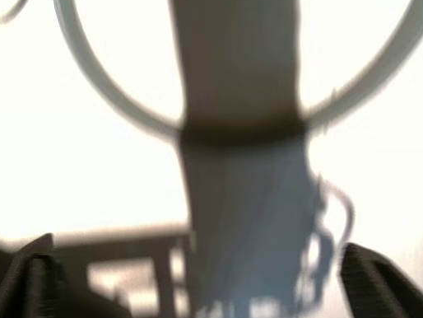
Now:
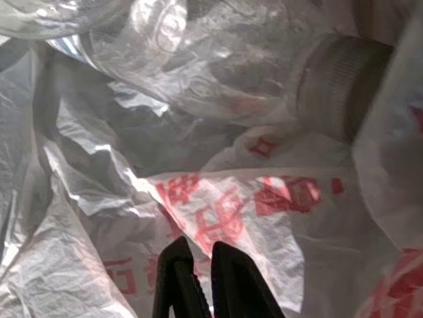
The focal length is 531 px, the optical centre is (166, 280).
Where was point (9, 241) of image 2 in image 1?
out of view
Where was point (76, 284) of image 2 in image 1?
out of view
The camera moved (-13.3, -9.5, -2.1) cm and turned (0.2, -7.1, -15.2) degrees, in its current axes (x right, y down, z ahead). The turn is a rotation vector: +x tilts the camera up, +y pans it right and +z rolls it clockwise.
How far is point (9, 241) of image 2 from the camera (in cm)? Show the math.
Same point in image 1: out of view, so can't triangulate
Depth by eye: about 24.3 cm
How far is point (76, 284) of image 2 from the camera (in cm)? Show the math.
Same point in image 1: out of view, so can't triangulate
Depth by eye: about 23.0 cm
